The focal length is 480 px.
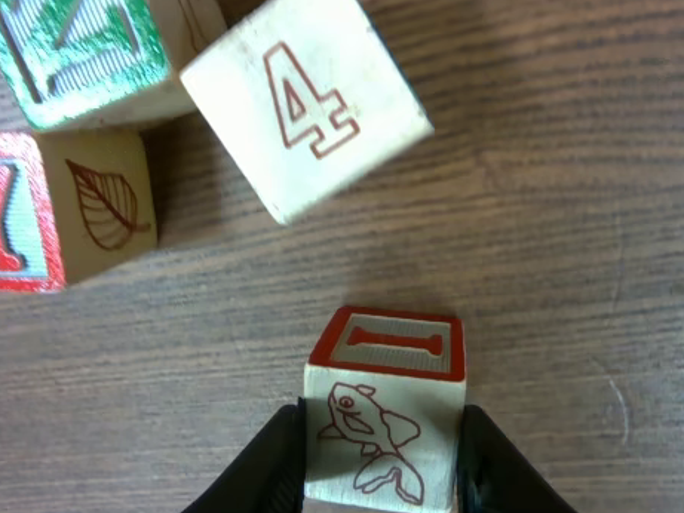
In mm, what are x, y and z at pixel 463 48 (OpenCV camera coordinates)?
(25, -42, 95)

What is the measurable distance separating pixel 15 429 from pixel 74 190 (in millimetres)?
96

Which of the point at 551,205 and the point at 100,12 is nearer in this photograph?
the point at 100,12

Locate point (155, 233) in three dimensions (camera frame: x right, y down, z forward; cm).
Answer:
(-4.5, -0.6, 12.1)

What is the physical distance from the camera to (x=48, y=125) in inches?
3.39

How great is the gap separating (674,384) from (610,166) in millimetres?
54

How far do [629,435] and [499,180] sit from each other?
70 millimetres

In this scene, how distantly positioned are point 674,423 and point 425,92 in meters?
0.097

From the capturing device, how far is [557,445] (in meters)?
0.115

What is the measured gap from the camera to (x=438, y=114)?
10.0 cm

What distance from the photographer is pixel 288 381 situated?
0.126m

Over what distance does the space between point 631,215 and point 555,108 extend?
28 mm

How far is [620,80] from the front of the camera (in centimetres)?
9.1

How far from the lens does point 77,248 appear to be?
0.317 feet

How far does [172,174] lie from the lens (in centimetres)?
11.7

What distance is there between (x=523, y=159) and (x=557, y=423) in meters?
0.065

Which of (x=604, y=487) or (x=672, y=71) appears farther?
(x=604, y=487)

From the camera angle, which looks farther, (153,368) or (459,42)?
(153,368)

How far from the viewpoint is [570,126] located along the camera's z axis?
9.5cm

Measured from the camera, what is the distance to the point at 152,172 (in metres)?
0.118

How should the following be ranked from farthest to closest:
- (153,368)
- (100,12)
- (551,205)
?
(153,368) → (551,205) → (100,12)

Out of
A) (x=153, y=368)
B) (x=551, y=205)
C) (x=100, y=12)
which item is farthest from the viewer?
(x=153, y=368)

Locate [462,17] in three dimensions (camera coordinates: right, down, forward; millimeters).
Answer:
(24, -48, 94)
